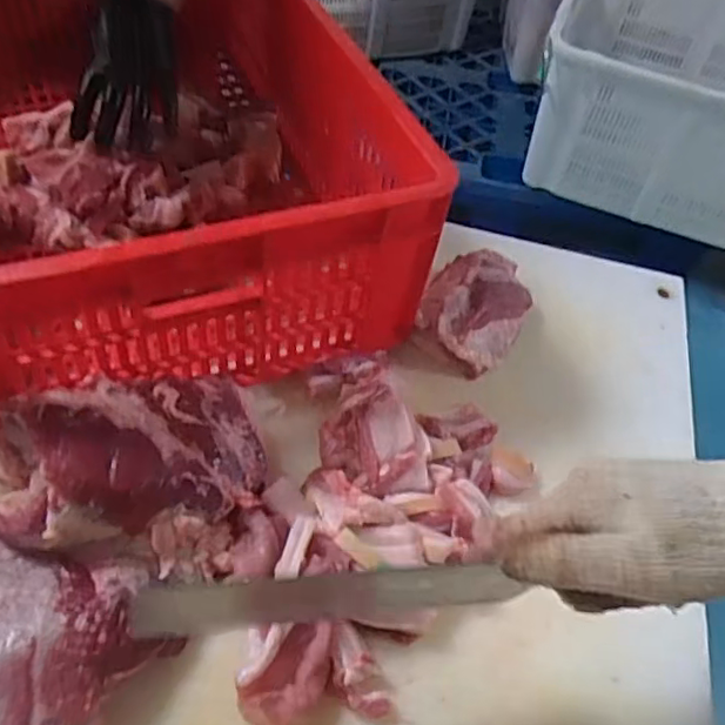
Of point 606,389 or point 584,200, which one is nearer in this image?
point 606,389

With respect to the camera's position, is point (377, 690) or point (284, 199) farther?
point (284, 199)

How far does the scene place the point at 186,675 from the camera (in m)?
0.462

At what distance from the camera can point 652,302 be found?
0.754 meters

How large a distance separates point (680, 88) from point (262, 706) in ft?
4.908

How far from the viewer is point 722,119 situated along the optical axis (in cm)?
153.0

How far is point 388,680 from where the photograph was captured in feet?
1.559

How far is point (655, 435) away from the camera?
63.7cm

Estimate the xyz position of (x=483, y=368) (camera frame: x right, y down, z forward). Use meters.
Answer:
(0.110, 0.007, 0.658)

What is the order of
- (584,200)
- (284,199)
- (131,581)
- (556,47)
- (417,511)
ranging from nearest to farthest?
(131,581), (417,511), (284,199), (556,47), (584,200)

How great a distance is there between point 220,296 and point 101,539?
19.3 cm

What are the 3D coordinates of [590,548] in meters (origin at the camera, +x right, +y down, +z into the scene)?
(0.108, 0.089, 0.337)

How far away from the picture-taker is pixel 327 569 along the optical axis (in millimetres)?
484

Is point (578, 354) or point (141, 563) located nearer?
point (141, 563)

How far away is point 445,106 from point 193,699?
6.161 feet

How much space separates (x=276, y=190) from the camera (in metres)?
0.833

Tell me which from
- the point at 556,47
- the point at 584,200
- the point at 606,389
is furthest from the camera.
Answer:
the point at 584,200

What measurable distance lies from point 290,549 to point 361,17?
6.365 feet

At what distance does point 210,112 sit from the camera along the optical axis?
0.859m

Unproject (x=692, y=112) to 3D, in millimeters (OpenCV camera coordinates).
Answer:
(680, -511, 1536)

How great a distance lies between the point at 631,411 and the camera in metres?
0.655

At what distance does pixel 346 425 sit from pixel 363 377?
0.174ft

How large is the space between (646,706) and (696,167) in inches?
56.03
